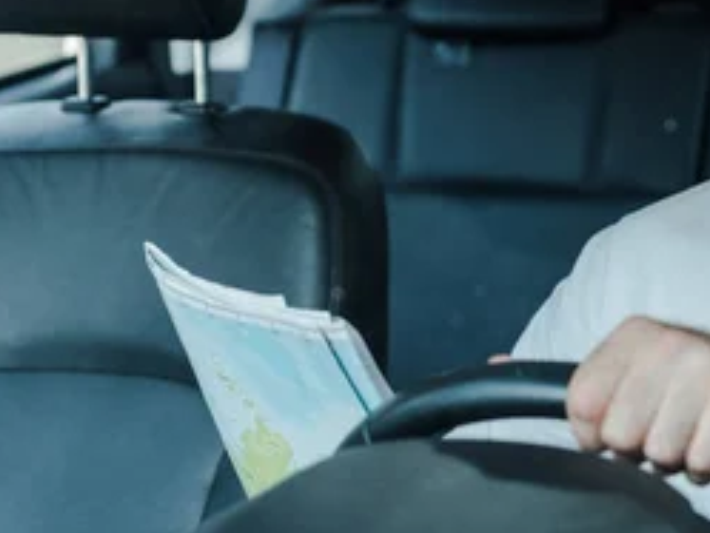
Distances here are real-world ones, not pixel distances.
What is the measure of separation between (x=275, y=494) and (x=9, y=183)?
1122mm

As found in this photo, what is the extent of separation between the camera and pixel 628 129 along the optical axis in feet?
11.4

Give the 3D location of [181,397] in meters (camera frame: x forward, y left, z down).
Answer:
(2.16, 0.17, 0.13)

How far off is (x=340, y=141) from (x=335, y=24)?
5.03 feet

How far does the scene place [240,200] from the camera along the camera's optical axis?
7.31ft

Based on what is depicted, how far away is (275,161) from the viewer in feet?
7.43

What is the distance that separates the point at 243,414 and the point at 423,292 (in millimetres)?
1830

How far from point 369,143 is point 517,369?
249cm

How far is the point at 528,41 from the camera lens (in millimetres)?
3617

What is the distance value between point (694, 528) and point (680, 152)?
2303 millimetres

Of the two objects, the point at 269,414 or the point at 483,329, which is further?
the point at 483,329

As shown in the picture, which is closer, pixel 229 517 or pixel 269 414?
pixel 229 517

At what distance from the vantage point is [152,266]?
2104mm

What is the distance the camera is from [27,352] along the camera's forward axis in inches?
86.0

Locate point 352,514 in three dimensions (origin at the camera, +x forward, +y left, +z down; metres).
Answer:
(1.14, 0.00, 0.13)

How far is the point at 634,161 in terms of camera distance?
11.3ft

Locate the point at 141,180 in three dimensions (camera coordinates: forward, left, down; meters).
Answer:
(2.24, 0.22, -0.09)

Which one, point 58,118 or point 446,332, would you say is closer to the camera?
point 58,118

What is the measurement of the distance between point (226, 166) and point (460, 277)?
1321 millimetres

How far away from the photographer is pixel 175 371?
7.08 ft

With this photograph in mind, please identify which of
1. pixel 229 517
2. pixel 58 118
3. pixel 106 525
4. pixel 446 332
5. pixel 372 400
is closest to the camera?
pixel 229 517

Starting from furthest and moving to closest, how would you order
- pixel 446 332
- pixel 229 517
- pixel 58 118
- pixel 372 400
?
1. pixel 446 332
2. pixel 58 118
3. pixel 372 400
4. pixel 229 517

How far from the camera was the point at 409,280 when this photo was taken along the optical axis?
138 inches
